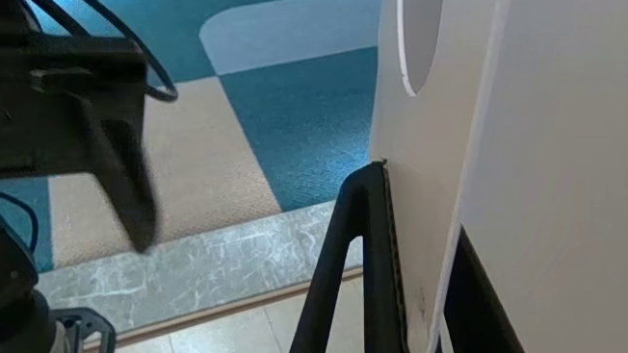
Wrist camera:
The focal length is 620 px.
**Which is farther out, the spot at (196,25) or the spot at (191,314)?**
The spot at (196,25), it's more distant.

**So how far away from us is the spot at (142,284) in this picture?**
It's roughly 1.33 m from the lens.

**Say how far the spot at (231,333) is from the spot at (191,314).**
Roughly 0.10 m.

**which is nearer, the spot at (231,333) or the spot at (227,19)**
That would be the spot at (231,333).

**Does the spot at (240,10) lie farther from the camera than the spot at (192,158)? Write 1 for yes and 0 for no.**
1

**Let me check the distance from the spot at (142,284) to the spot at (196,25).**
I get 1.24 m.

